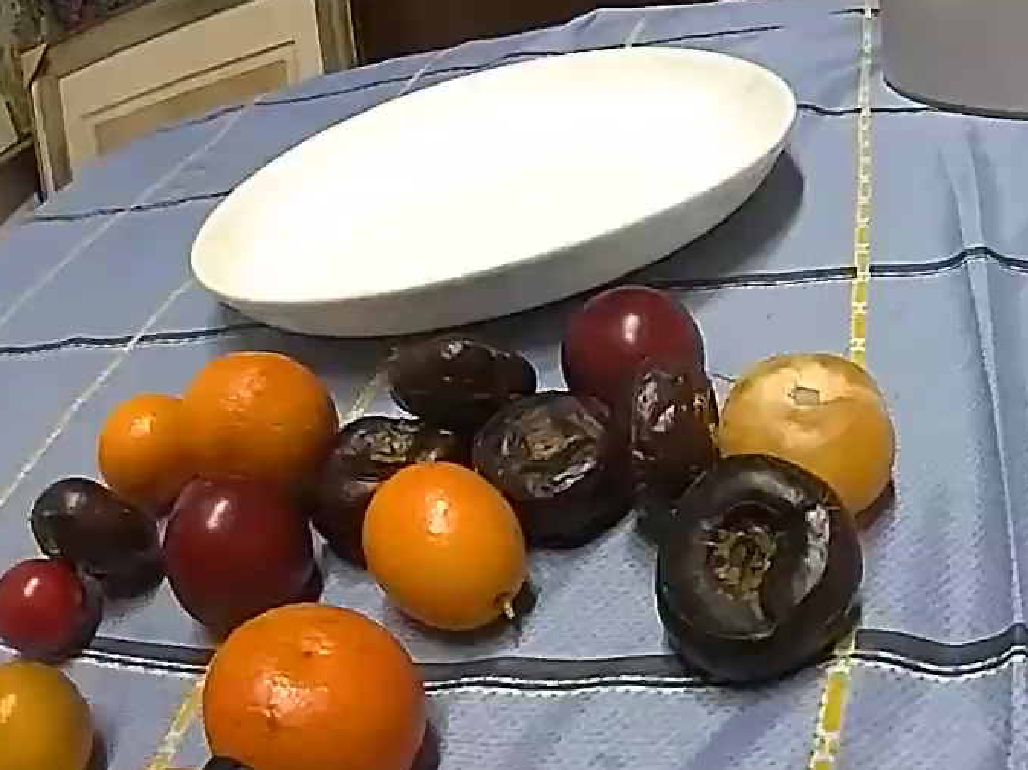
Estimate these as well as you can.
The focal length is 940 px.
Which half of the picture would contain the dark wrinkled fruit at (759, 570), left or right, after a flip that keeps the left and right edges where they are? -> right
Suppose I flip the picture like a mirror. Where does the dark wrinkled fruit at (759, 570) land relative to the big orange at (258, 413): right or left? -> left
